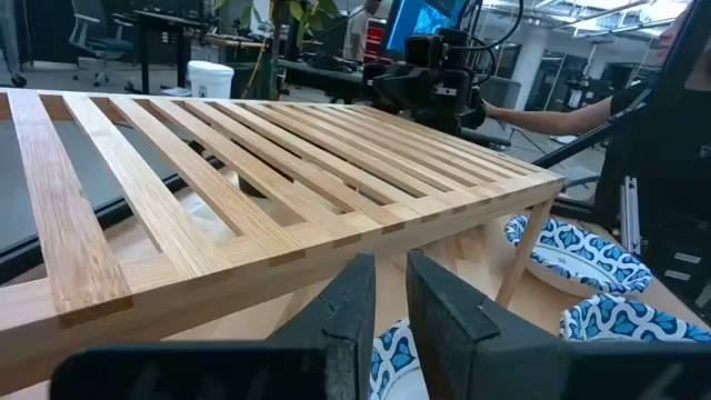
Ignoring sideways offset, the patterned bowl at (611, 317) is ahead of the fingertips along the gripper's axis by 20.4 cm.
The arm's lateral step to align the jaws with the patterned bowl at (611, 317) is 24.5 cm to the right.
According to the wrist camera, the patterned bowl at (611, 317) sits relative to the claw's center line at 17.6 cm down.
